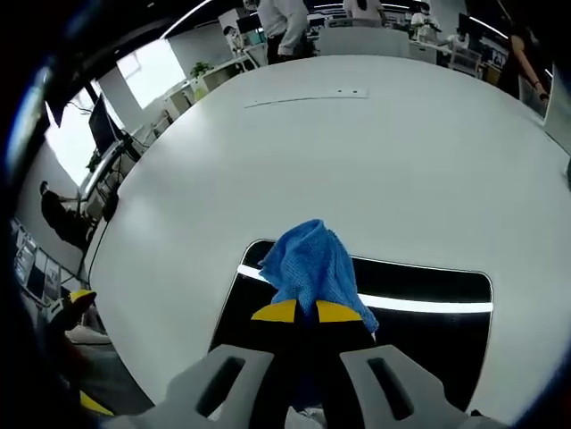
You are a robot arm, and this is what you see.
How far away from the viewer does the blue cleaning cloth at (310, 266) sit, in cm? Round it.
Roughly 12 cm from the viewpoint.
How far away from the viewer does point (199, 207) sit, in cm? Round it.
Roughly 24 cm from the viewpoint.
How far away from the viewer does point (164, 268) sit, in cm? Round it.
Roughly 20 cm from the viewpoint.
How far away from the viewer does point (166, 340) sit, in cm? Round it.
Roughly 14 cm from the viewpoint.
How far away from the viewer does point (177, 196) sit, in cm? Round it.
Roughly 27 cm from the viewpoint.
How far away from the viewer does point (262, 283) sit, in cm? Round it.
Roughly 15 cm from the viewpoint.
